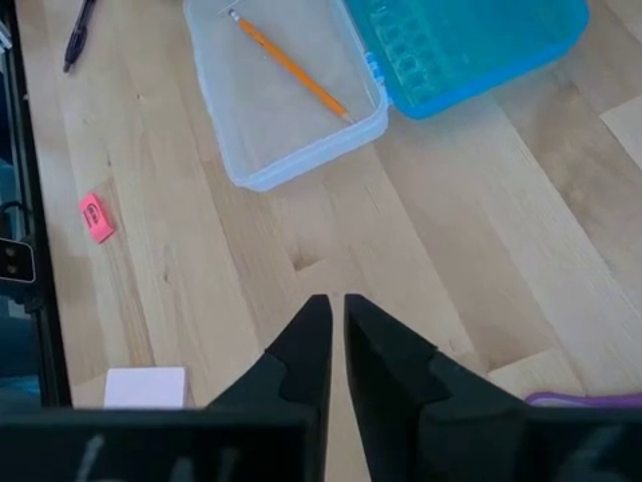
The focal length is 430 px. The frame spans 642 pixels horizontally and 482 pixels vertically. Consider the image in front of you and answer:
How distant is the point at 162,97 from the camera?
42.3 centimetres

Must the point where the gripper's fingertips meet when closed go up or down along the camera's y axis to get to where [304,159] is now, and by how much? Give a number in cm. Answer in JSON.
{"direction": "up", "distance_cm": 7.8}

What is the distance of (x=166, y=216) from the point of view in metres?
0.384

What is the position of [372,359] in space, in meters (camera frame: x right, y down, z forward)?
(0.009, 0.020, 0.075)

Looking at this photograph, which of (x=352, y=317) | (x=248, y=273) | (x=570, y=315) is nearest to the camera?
(x=352, y=317)

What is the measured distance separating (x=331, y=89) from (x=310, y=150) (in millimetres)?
81

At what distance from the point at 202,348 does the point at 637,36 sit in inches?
15.09

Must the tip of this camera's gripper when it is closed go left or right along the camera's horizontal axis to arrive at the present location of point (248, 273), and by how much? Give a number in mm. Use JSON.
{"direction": "left", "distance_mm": 63}

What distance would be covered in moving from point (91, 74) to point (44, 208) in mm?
158

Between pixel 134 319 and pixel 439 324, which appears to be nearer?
pixel 439 324

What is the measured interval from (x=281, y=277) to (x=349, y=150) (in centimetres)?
11.2

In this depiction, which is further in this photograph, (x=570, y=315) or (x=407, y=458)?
(x=570, y=315)

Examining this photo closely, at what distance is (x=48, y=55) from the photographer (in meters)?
0.498

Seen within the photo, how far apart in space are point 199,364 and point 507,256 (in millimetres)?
240

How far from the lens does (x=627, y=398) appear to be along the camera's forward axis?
25.4cm

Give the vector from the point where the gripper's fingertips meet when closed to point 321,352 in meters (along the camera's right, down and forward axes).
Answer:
(-0.004, 0.001, -0.036)

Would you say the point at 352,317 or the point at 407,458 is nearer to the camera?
the point at 407,458

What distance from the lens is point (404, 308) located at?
0.303 m

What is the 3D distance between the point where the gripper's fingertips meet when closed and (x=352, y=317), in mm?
18

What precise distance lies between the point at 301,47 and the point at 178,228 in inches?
7.65

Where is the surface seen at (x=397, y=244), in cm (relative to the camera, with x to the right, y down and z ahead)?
(5.5, 0.2, 31.6)

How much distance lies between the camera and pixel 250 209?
1.177 ft

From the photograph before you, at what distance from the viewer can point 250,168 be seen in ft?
1.209

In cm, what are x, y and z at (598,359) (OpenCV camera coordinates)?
(16.3, 7.0, 26.3)

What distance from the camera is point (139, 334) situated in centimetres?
36.3

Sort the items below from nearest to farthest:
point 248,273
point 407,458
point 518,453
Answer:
point 518,453 < point 407,458 < point 248,273

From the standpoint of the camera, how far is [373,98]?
0.344m
